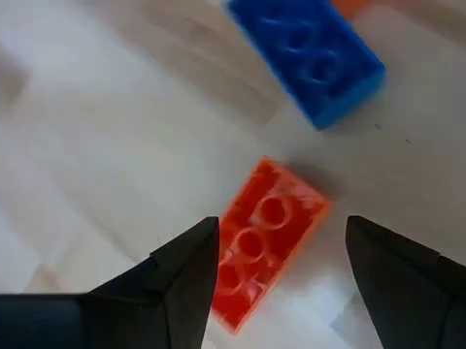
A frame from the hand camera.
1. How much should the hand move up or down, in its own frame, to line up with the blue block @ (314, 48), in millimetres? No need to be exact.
61 millimeters up
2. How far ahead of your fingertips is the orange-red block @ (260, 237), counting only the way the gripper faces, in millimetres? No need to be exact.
5 millimeters
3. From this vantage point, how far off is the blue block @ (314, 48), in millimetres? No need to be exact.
115 millimeters
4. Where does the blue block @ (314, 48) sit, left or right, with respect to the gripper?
Right
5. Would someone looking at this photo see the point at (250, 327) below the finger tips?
Yes
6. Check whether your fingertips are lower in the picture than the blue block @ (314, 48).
Yes
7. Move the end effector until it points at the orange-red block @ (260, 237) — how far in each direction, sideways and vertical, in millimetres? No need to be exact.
7 millimeters left, then 5 millimeters down
